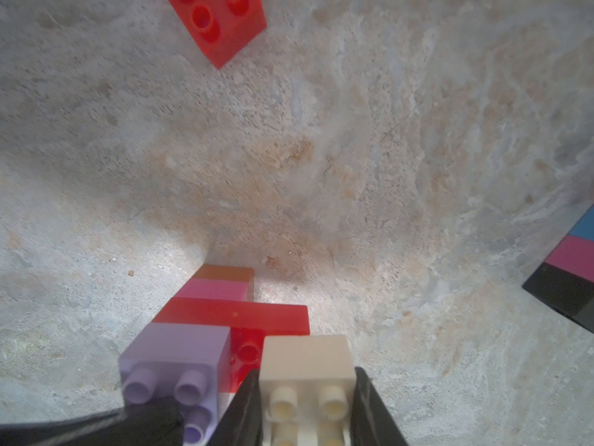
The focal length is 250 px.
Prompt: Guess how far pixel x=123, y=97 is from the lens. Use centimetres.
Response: 13.4 centimetres

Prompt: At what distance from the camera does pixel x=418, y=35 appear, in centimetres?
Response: 12.5 centimetres

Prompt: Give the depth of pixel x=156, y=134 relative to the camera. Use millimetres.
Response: 138 millimetres

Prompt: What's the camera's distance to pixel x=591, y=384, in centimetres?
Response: 16.9 centimetres

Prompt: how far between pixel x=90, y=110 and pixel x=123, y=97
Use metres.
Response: 0.019 metres

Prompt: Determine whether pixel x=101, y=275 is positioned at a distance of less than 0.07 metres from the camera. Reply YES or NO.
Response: NO

